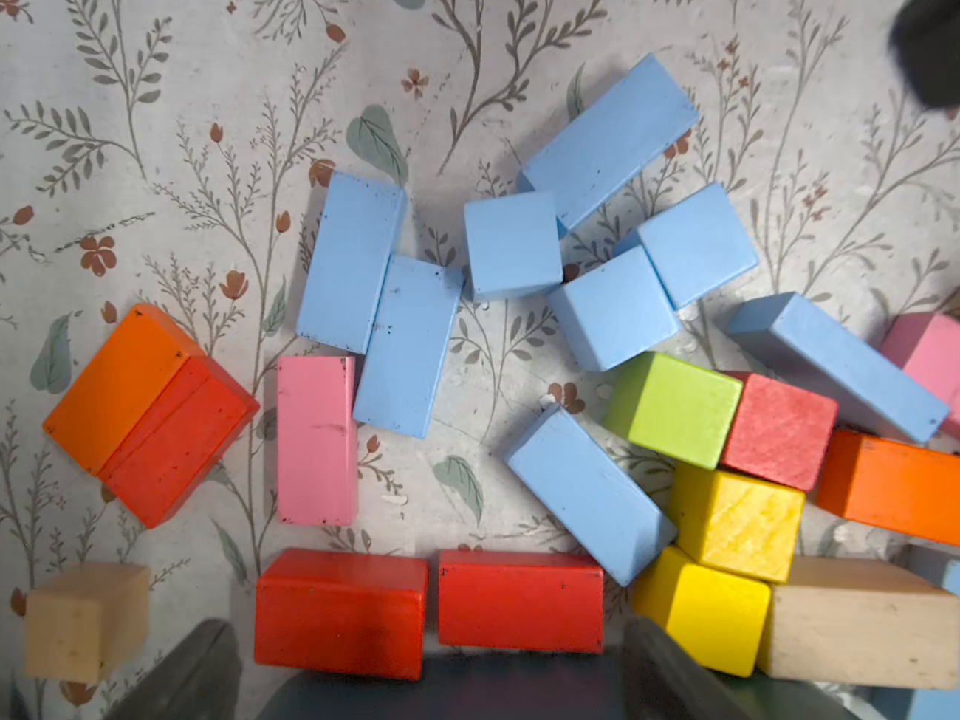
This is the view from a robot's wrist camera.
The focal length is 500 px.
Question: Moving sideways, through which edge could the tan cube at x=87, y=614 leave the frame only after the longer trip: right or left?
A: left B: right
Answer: B

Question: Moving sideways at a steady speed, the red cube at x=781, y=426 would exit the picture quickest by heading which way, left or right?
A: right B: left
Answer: A

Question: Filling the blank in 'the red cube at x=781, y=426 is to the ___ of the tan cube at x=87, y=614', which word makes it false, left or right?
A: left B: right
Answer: A

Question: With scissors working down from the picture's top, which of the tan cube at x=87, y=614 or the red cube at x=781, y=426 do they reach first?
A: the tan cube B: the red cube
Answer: B

